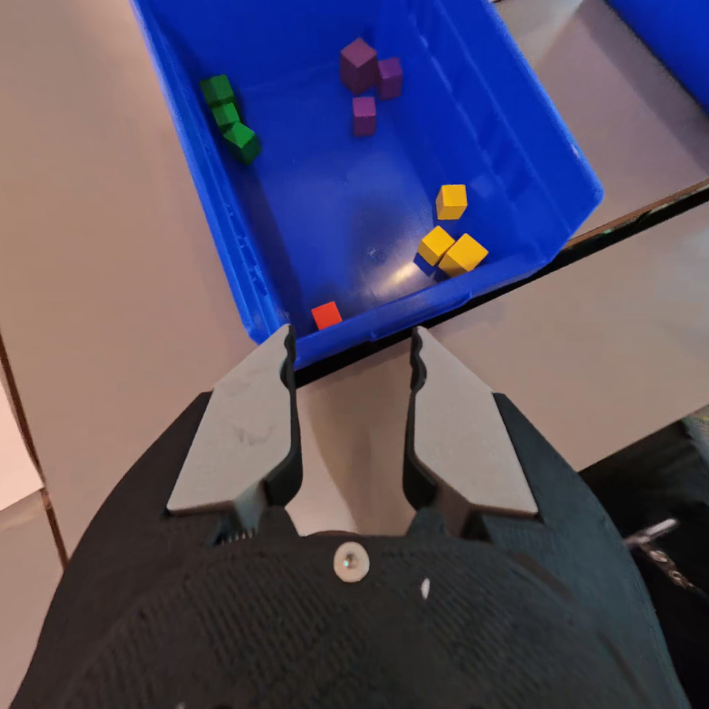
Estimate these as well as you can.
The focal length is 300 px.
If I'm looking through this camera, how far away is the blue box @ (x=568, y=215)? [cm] Roughly 18.9 centimeters
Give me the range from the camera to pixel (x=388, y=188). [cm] Roughly 27.8 centimeters
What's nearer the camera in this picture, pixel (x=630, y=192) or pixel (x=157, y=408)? Pixel (x=157, y=408)
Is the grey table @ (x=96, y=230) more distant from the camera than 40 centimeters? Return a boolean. False
